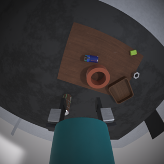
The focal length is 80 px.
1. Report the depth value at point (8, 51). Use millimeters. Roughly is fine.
Roughly 370 mm from the viewpoint.
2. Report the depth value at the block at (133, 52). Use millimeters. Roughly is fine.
Roughly 357 mm from the viewpoint.
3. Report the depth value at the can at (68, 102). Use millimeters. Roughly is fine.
Roughly 460 mm from the viewpoint.
